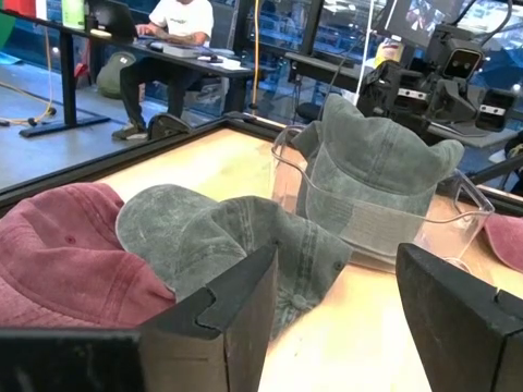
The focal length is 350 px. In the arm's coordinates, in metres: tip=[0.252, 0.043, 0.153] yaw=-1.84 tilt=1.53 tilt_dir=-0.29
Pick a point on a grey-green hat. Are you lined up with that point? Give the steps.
Grey-green hat: at (231, 246)
Spot straight below the gripper: below the picture
Gap right in the picture ≈ -0.038 m
Gap up in the picture ≈ 0.147 m
Picture right, in the arm's axes = (cos(yaw), sin(yaw)) = (cos(-1.84), sin(-1.84)) = (-0.266, -0.964)
Picture up, in the arm's axes = (-sin(yaw), cos(yaw)) = (0.964, -0.266)
Move = gap right × picture right + gap up × picture up = -0.038 × (-0.266, -0.964) + 0.147 × (0.964, -0.266) = (0.152, -0.002) m
New position = tip + move = (0.252, 0.043) + (0.152, -0.002) = (0.404, 0.041) m
Length of the move = √(0.152² + (-0.002)²) = 0.152 m
Lined up (within 0.02 m)? 0.152 ≥ 0.02, so no
